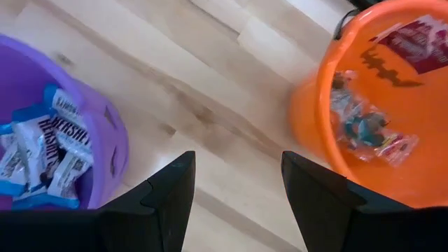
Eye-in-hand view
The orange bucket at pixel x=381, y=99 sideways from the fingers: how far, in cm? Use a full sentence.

The sideways correction needed to align the end effector with the orange bucket at pixel x=381, y=99 is 18 cm right.

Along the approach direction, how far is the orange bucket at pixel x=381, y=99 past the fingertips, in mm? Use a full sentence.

Counting only the direction the gripper points, the orange bucket at pixel x=381, y=99 is ahead of the jaw tips by 169 mm.

